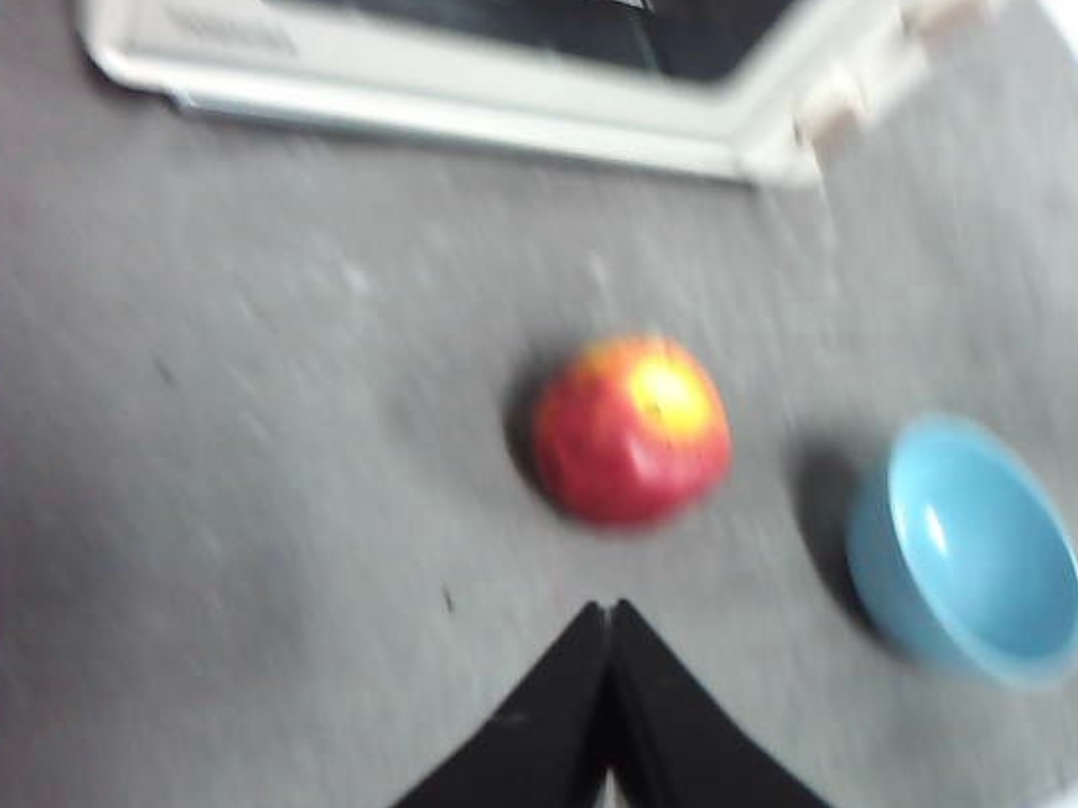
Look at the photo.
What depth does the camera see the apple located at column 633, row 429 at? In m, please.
0.321 m.

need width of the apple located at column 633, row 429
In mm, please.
78 mm.

